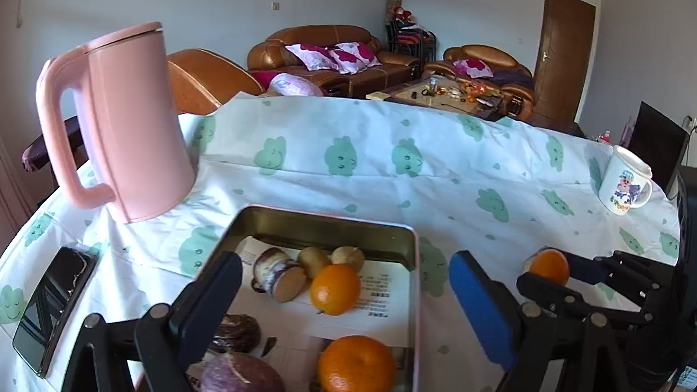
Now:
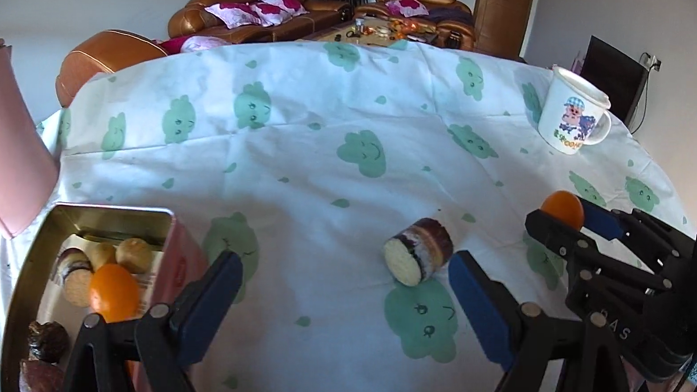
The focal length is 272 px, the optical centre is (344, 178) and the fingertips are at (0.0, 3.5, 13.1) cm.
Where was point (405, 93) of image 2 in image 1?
[512, 162]
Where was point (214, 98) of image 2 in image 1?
[374, 145]
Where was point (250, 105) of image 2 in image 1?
[406, 156]
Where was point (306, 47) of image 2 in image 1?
[445, 116]
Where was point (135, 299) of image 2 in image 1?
[356, 297]
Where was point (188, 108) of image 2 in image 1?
[349, 148]
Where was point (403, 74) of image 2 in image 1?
[513, 147]
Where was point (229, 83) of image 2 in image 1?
[387, 134]
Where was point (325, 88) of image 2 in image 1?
[460, 152]
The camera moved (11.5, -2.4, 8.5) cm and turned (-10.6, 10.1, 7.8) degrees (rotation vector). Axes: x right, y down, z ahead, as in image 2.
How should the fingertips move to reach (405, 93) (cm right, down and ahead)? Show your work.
In image 1: (512, 162)
Lens distortion: too large to triangulate
Estimated depth ≈ 31.2 cm
Right of the camera ≈ 7.4 cm
Down from the camera ≈ -10.3 cm
From the fingertips = (right, down, depth) − fingertips = (7.4, -10.3, 31.2) − (0.0, 3.5, 13.1) = (7.4, -13.8, 18.1) cm
Is that point where the fingertips would close? no
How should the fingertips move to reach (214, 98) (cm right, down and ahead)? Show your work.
In image 1: (374, 145)
Lens distortion: too large to triangulate
Estimated depth ≈ 27.9 cm
Right of the camera ≈ -14.9 cm
Down from the camera ≈ -9.2 cm
From the fingertips = (right, down, depth) − fingertips = (-14.9, -9.2, 27.9) − (0.0, 3.5, 13.1) = (-14.9, -12.7, 14.8) cm
Is that point where the fingertips would close? no
